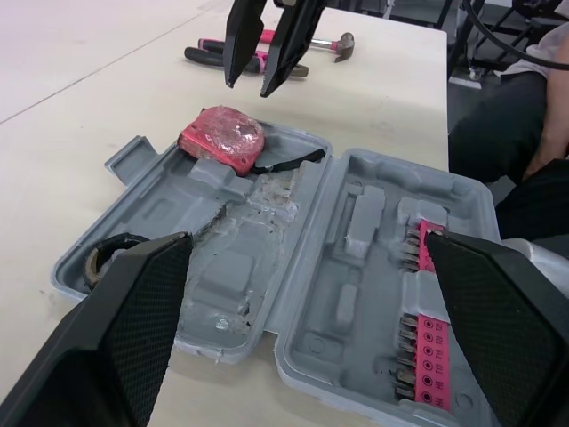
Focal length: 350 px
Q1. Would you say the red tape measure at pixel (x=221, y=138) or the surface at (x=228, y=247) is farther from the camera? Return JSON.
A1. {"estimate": "red tape measure at pixel (x=221, y=138)"}

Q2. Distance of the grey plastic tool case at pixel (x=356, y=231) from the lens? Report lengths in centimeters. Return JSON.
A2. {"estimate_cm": 22.8}

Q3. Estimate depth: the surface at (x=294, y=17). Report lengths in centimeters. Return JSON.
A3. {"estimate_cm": 20.8}

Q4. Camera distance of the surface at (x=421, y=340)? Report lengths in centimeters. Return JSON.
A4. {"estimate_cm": 17.8}

